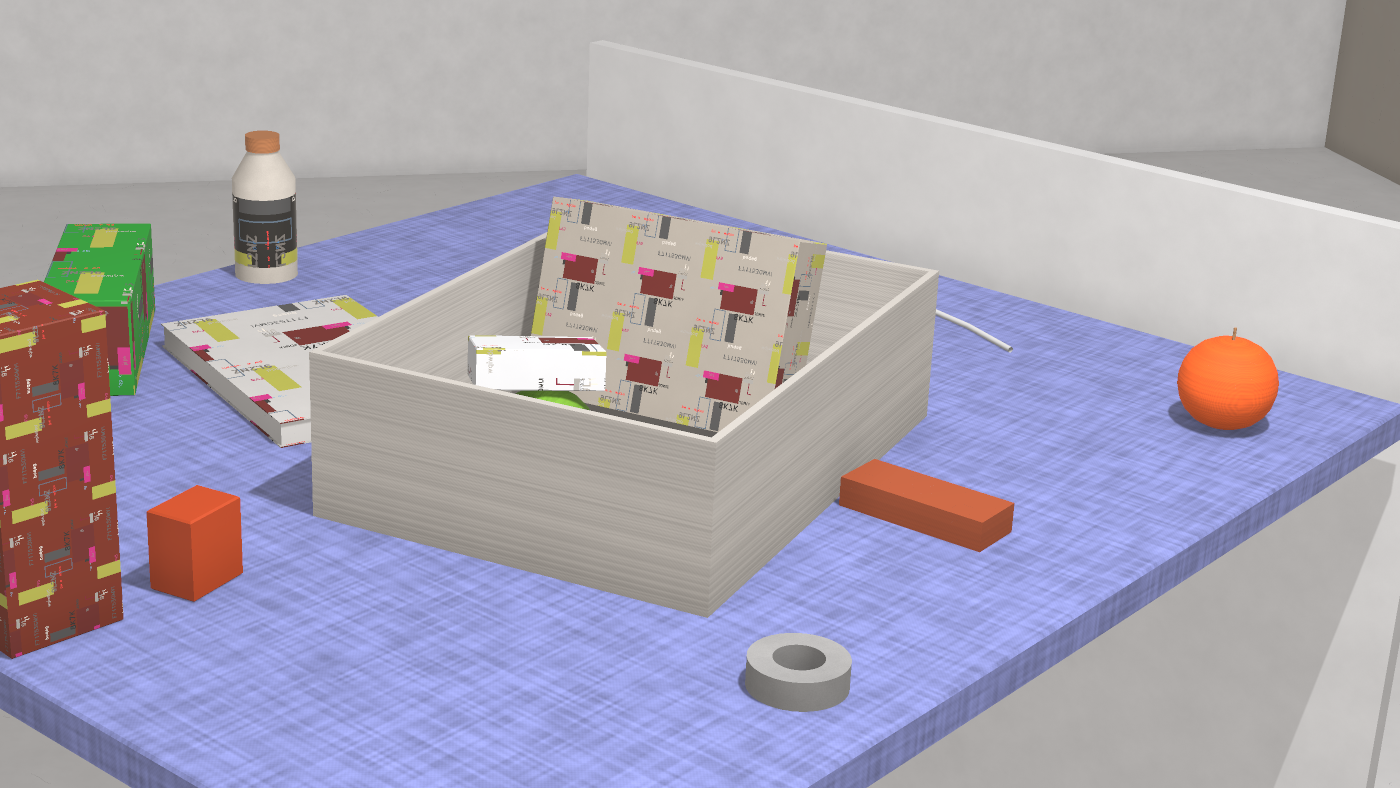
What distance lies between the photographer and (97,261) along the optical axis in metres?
1.746

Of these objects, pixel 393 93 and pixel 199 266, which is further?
pixel 393 93

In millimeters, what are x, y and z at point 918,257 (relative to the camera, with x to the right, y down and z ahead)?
(210, -131, 2104)

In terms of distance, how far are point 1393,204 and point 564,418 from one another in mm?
3798

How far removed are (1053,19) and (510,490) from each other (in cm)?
375.6

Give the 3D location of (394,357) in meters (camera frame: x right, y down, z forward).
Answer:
(-0.216, -0.026, 1.545)

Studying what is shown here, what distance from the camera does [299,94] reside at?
4.568 m

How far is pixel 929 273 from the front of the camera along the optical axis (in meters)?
1.671

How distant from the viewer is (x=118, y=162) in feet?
14.837

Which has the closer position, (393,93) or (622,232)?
(622,232)

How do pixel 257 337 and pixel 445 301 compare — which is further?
pixel 257 337

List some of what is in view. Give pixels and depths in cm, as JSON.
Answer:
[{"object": "bottle", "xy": [264, 213], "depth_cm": 192.9}]

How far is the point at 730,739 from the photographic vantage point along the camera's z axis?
1.244m

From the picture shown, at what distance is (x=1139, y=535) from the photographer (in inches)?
60.15

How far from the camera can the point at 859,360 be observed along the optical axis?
1551 mm

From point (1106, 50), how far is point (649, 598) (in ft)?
12.619

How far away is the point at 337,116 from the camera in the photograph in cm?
460.5

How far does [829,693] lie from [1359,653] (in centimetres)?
80.2
